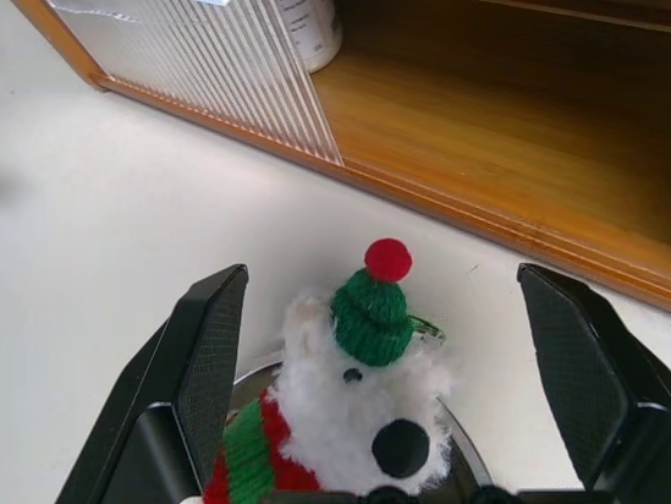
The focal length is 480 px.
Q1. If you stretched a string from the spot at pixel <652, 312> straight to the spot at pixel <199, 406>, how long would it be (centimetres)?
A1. around 20.2 cm

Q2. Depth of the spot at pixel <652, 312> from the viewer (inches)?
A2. around 8.0 in

